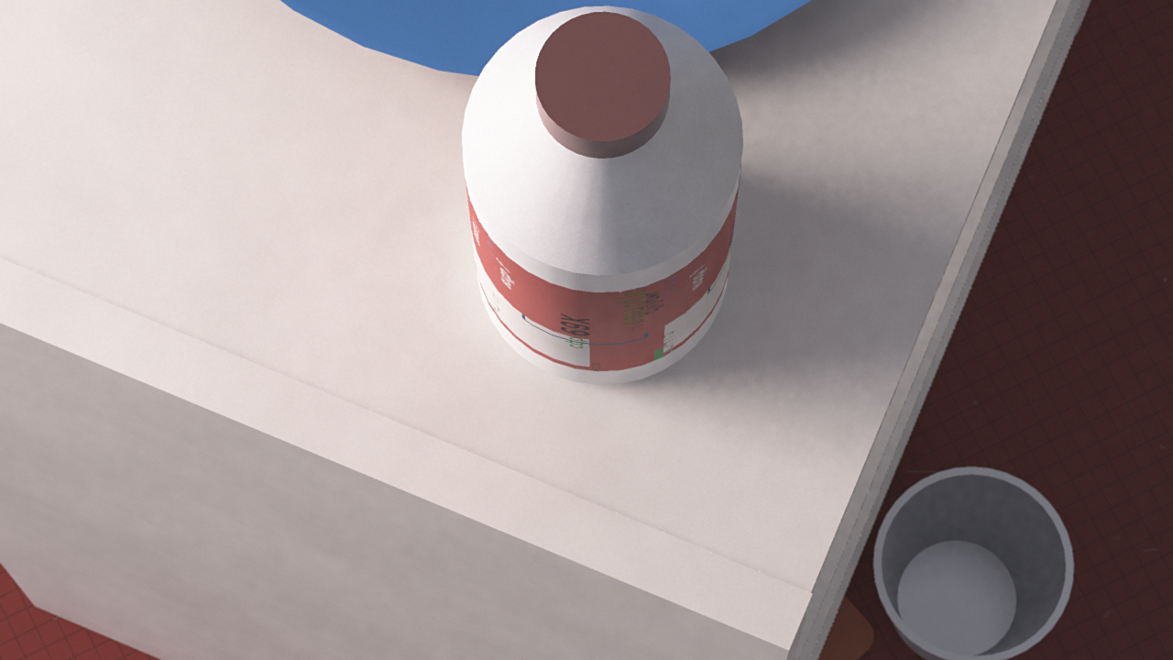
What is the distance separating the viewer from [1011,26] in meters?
1.03

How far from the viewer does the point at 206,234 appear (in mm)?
1013

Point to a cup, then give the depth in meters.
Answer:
[972, 566], 1.581 meters

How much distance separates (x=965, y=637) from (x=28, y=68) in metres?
0.66

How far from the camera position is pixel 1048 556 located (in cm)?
152.8

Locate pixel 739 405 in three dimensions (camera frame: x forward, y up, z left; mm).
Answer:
(1001, -19, -39)

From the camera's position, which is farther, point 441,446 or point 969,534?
point 969,534

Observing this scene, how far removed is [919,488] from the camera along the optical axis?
151.4 cm

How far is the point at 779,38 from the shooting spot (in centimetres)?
102.5

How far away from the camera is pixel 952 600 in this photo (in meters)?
1.58

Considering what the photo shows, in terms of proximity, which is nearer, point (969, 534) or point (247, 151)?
point (247, 151)

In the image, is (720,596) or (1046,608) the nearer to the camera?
(720,596)

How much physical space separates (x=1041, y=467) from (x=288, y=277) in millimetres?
645

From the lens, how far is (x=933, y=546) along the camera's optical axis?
1583 millimetres

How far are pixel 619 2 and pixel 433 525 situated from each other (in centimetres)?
14.5

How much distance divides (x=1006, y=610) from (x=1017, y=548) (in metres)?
0.03

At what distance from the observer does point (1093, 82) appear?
1635 mm

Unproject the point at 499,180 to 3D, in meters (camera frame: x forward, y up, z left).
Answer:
(0.893, 0.034, 0.020)
